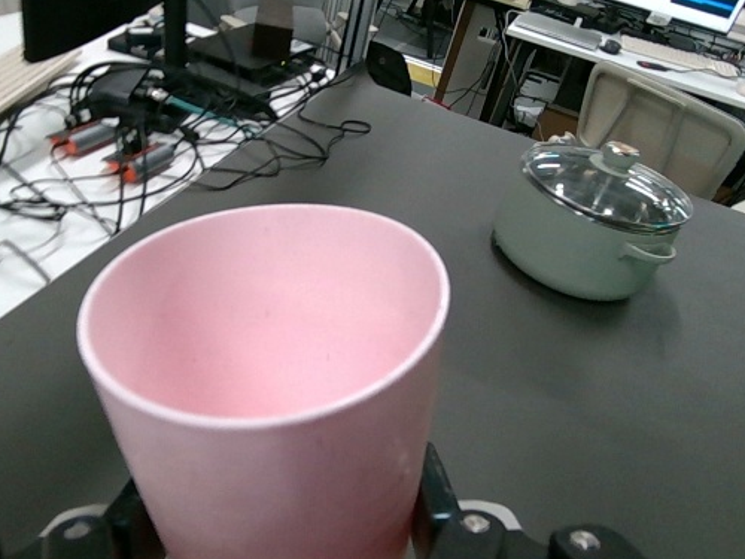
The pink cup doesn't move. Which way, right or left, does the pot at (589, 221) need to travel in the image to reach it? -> Left
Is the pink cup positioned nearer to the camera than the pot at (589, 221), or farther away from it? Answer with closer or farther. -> Closer
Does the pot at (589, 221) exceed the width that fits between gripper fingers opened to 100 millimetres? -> Yes
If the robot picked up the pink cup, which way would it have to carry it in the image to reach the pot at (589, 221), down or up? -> Up
